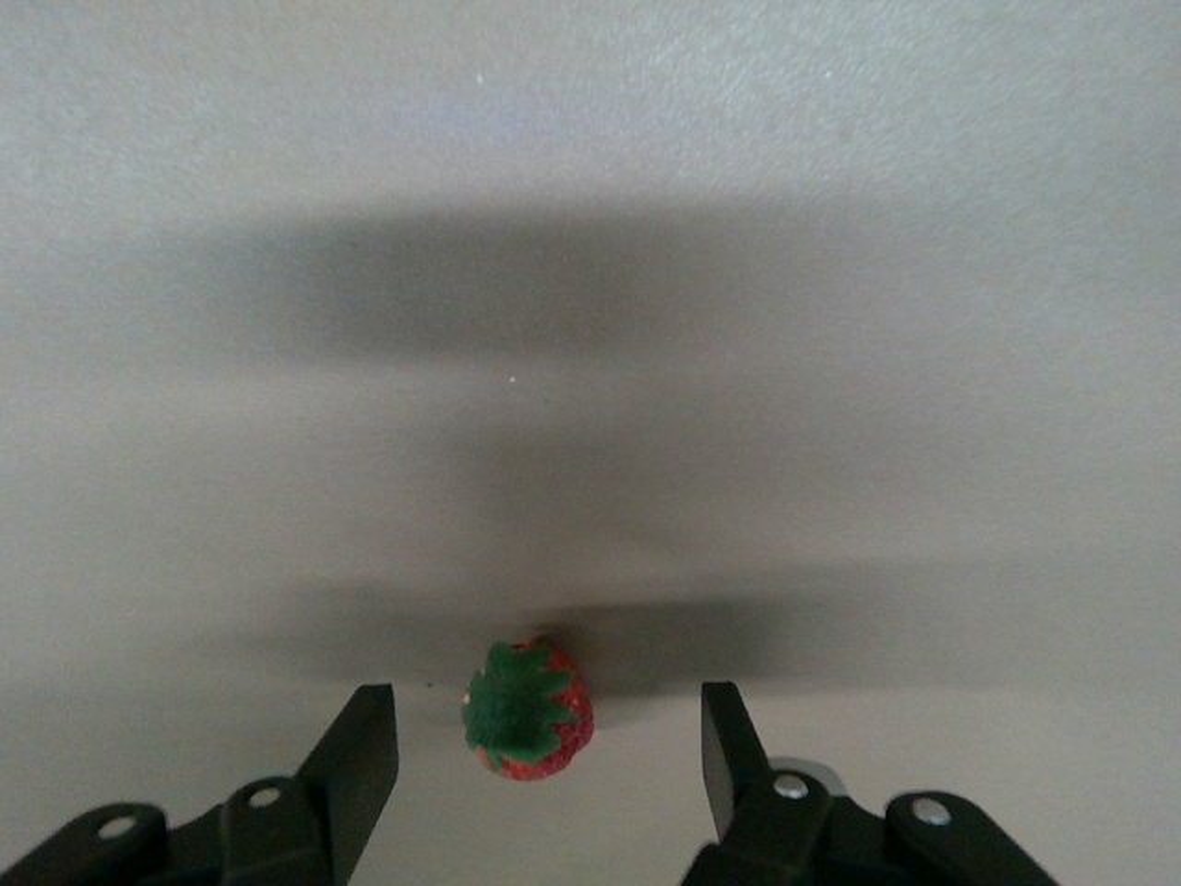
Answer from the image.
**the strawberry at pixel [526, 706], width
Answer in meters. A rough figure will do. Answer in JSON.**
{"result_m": 0.03}

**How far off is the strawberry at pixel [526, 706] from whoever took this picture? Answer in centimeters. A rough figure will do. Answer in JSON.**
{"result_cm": 17}

